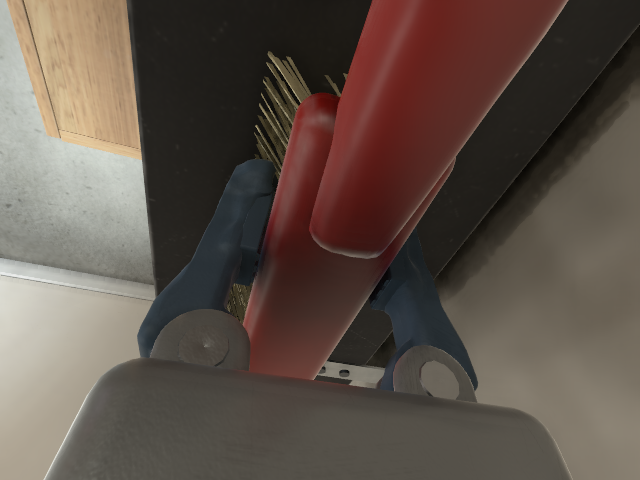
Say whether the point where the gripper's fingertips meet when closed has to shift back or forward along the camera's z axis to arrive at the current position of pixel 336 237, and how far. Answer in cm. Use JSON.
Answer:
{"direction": "back", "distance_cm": 5.2}

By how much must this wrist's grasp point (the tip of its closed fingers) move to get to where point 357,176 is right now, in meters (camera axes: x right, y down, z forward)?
(0.006, 0.002, -0.064)

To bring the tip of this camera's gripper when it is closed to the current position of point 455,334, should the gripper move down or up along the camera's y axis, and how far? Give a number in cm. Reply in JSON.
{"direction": "down", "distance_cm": 3.8}

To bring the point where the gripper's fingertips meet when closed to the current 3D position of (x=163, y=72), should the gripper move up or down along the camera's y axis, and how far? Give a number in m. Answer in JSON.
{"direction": "up", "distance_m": 0.046}

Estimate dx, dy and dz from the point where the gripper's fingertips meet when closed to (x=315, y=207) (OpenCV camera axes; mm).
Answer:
(-1, 7, -52)

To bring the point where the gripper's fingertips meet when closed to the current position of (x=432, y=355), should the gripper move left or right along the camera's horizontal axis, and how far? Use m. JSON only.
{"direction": "right", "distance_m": 0.026}

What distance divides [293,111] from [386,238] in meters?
0.052

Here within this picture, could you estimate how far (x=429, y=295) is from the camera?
0.305ft

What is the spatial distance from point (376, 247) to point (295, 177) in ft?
0.076

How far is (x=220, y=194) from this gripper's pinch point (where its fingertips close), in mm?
56

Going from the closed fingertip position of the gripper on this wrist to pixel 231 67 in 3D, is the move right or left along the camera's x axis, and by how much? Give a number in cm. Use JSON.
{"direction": "left", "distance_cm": 3.1}

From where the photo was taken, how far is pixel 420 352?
76 mm

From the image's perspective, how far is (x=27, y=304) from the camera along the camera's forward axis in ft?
5.547

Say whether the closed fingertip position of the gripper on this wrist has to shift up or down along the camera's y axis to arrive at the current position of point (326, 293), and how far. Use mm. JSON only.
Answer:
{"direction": "down", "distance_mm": 29}

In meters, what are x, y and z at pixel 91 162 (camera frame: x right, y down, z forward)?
(-0.966, -0.328, 1.394)

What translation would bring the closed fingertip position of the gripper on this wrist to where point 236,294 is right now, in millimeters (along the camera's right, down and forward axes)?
(-44, 42, 51)

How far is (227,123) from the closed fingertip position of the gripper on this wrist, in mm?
49

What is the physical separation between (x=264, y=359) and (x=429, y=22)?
4.45 inches

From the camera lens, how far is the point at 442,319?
0.288 feet

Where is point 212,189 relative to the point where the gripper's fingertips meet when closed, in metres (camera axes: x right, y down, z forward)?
(-0.049, -0.009, 0.028)
